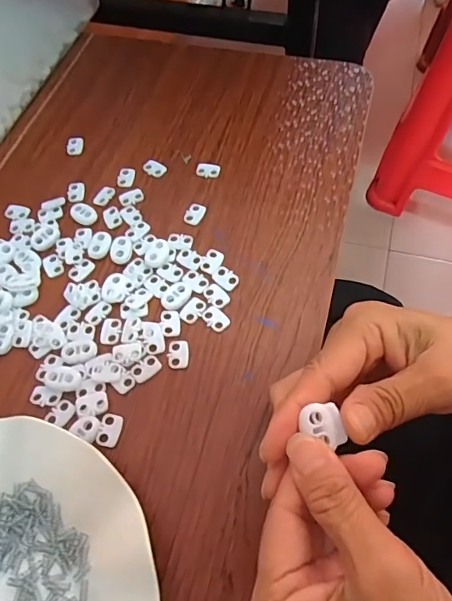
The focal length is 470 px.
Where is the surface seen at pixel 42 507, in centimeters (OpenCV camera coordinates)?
(-9.8, 11.1, 24.8)

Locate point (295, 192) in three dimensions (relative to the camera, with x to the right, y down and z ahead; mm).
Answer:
(54, -84, 363)

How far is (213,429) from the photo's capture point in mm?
277

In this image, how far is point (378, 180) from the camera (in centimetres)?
100.4

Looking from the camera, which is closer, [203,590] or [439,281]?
[203,590]

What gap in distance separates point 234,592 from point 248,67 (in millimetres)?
417

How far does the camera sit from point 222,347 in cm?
30.0

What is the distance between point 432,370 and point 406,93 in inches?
54.00

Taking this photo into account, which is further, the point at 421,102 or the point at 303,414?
the point at 421,102

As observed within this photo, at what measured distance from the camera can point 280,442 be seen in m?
0.202

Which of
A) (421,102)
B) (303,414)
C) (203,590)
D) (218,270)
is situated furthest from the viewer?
(421,102)

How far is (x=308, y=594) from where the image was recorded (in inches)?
6.80

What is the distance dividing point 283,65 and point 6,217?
285 millimetres

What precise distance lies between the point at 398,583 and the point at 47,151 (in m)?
0.396

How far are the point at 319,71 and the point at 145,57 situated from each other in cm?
16.8

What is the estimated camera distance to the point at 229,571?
0.238 meters

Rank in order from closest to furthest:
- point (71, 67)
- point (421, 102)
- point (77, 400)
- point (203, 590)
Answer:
point (203, 590) → point (77, 400) → point (71, 67) → point (421, 102)

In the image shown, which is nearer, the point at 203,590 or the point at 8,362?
the point at 203,590

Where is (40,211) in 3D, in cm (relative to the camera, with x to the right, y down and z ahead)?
(-14.4, -7.0, 36.2)

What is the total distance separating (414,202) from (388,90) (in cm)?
54.5

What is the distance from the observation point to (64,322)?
1.028 feet

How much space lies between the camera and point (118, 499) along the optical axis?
0.782ft

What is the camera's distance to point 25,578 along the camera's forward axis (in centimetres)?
23.6
